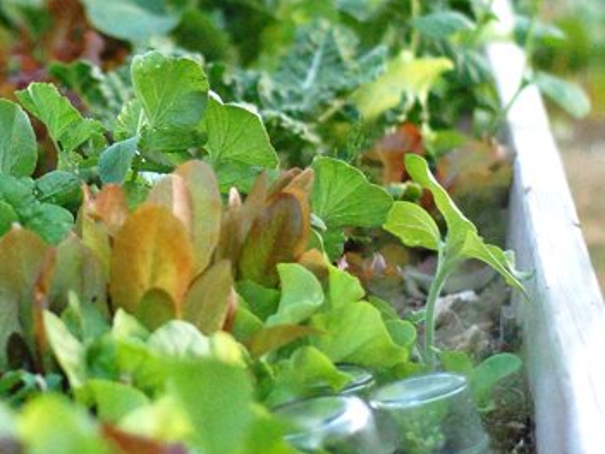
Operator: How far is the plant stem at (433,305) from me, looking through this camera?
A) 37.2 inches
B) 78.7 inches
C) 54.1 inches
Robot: C
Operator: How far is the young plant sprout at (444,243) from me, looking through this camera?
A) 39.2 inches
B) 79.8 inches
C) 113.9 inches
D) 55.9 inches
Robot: D
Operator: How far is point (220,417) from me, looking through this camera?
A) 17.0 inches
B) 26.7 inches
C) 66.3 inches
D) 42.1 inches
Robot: D
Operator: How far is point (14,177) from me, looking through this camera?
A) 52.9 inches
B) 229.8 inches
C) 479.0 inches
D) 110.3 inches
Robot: A
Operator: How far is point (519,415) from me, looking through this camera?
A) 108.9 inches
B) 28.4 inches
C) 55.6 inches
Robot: C
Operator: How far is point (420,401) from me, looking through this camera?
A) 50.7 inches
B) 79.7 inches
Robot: A
